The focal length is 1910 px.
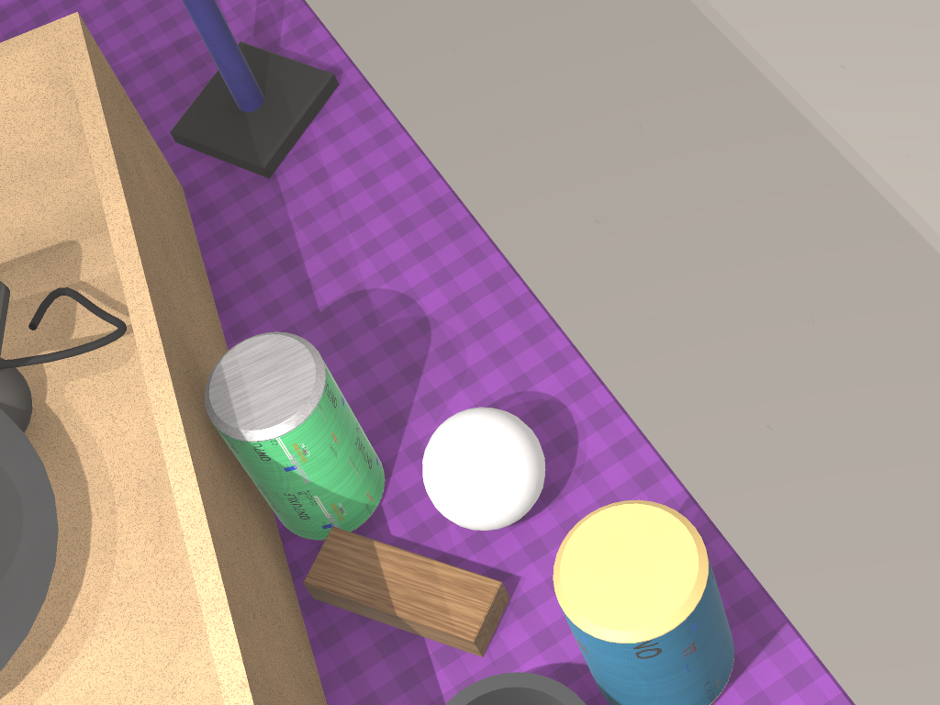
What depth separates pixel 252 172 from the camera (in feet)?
4.031

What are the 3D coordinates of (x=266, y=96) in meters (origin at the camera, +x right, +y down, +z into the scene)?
(-0.132, -0.166, 1.243)

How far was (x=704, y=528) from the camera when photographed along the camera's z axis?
1.022m

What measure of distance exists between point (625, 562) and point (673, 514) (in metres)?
0.033

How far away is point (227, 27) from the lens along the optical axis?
1.184m

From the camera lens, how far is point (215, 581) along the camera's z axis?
0.876 metres

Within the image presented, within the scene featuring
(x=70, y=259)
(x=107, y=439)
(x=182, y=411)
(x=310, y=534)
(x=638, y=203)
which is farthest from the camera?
(x=638, y=203)

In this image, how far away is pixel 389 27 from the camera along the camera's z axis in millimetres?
2202

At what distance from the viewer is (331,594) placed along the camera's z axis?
1.032m

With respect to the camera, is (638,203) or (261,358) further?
(638,203)

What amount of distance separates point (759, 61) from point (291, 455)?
1.188 meters

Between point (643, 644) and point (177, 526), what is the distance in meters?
0.329

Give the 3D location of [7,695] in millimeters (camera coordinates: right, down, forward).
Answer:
(-257, 191, 1065)

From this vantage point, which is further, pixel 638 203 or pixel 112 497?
pixel 638 203

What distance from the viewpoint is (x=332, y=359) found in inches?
44.81

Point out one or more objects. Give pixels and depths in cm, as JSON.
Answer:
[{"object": "can", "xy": [295, 434], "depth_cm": 97.8}]

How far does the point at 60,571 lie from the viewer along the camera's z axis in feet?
3.609

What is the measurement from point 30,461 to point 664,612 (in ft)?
1.303
